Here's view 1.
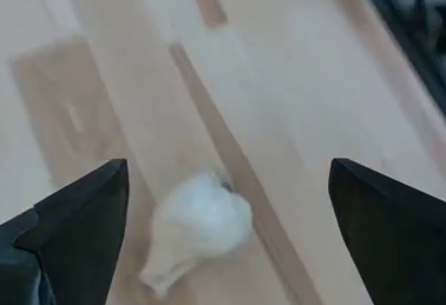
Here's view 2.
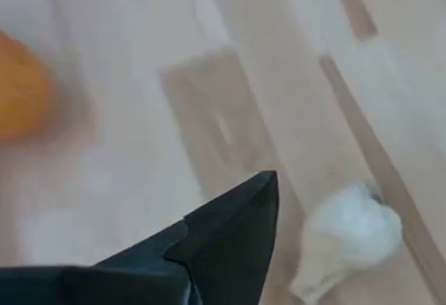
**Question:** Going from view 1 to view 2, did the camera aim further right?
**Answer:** no

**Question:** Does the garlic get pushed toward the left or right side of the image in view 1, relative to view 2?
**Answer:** left

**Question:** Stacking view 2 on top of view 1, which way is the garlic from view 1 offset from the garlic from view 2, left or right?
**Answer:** left

